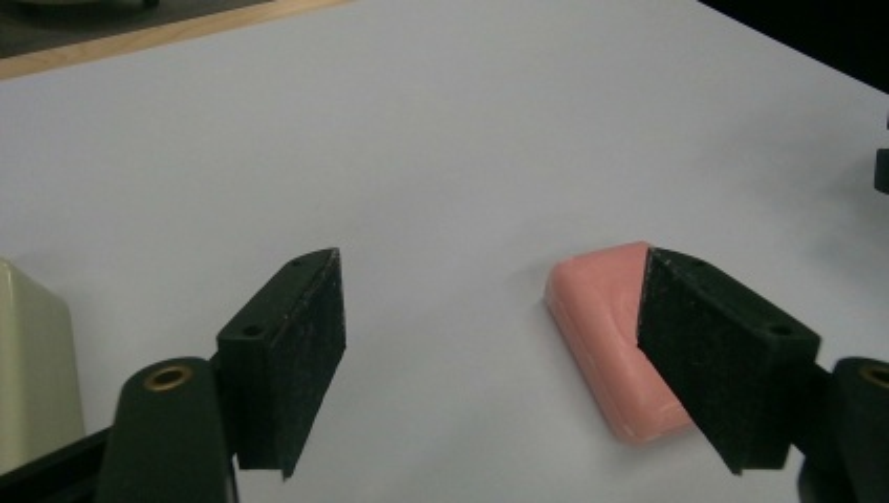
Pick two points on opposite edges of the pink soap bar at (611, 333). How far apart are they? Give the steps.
True span ~ 7.7 cm
Opposite edges: (592, 252), (638, 443)
Span in pixels = sqrt((638 - 592)**2 + (443 - 252)**2) = 196 px
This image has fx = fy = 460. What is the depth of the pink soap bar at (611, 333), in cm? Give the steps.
Depth = focal length * true span / span in pixels = 460 * 7.7 / 196 = 18.1 cm
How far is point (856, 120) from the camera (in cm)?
32.1
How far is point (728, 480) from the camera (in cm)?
16.8
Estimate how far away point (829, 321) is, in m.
0.214
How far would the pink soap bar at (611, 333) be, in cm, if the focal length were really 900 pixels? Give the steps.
Depth = focal length * true span / span in pixels = 900 * 7.7 / 196 = 35.4 cm
